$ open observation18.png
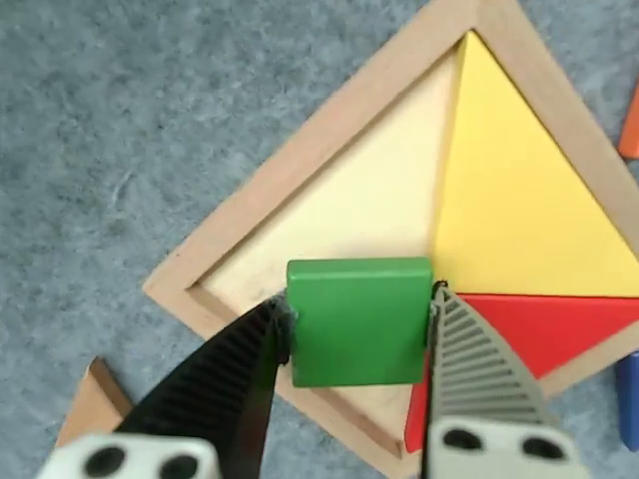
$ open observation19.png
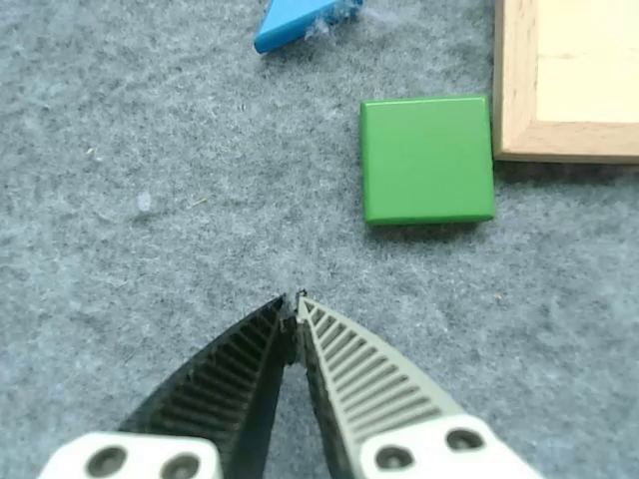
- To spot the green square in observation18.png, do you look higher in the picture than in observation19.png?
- No.
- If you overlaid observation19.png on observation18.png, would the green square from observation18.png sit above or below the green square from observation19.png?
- Below.
